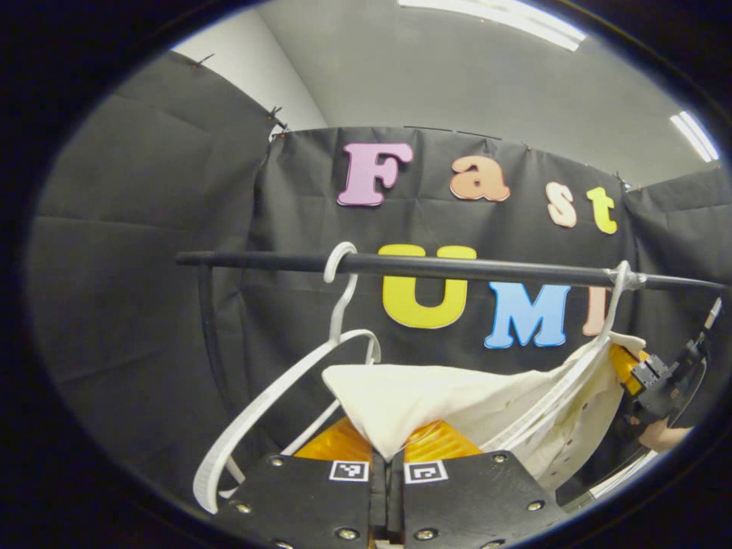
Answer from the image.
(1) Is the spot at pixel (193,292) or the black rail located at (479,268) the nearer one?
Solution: black rail located at (479,268)
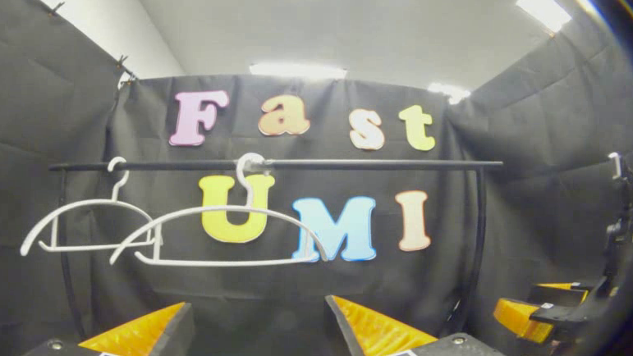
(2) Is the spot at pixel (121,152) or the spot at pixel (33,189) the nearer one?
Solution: spot at pixel (33,189)
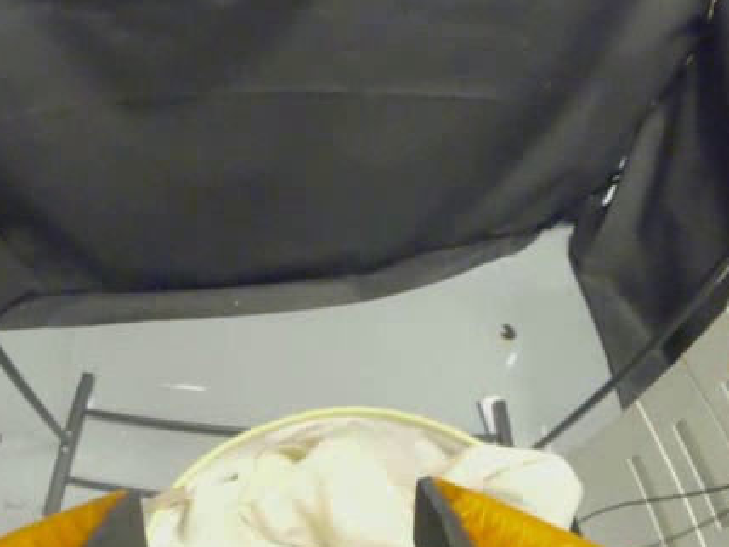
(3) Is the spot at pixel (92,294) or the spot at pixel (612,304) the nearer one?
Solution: spot at pixel (92,294)
